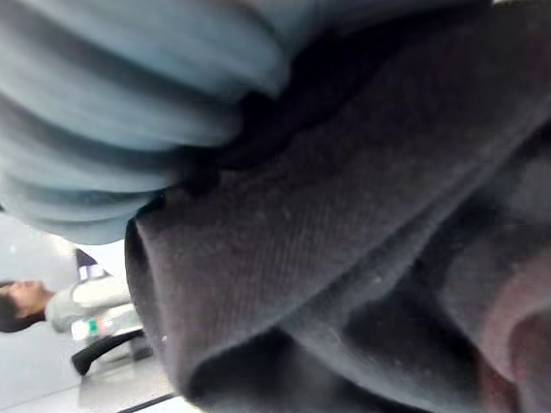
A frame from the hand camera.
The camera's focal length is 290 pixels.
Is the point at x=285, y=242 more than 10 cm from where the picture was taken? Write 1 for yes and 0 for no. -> 0
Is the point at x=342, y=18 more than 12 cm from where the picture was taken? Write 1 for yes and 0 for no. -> 0
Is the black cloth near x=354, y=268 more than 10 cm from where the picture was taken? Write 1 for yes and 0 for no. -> 0
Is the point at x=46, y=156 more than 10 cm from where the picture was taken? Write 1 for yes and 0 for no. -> 0
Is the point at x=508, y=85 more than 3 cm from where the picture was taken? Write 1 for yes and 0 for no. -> 1
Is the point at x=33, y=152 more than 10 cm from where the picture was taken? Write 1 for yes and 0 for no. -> 0
